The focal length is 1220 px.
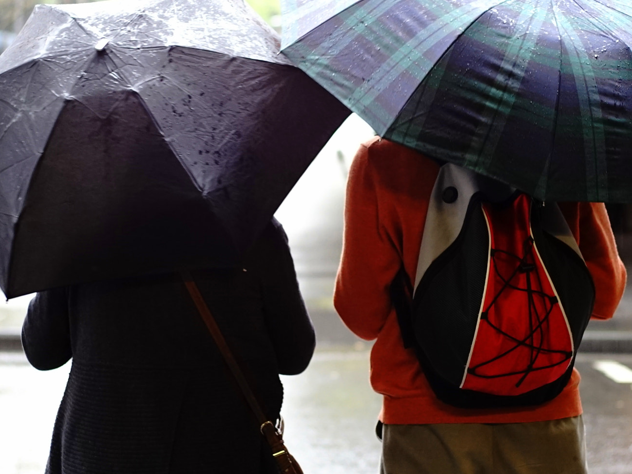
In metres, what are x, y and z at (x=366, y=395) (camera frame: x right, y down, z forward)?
(0.34, 1.07, 8.20)

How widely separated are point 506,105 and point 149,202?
2.52 ft

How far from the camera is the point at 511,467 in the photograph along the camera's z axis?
8.99ft

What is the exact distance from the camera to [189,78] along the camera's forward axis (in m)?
2.64

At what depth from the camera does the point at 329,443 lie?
6.86 metres

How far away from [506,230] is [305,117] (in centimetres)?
51

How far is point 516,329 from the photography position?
2606mm

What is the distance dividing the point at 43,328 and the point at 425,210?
3.06 feet

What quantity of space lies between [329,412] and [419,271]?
5.11 meters

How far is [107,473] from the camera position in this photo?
2670 mm

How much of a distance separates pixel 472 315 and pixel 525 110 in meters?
0.45

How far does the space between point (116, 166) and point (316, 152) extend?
0.45 meters

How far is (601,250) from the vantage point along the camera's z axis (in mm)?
2904

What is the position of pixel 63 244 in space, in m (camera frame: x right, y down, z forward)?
(-0.52, 0.02, 2.54)

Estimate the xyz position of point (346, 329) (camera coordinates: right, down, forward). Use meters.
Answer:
(0.26, 0.81, 10.60)

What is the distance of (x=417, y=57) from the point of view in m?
2.57

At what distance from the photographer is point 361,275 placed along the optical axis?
2.75 metres

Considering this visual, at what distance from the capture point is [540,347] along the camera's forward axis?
2.64 m
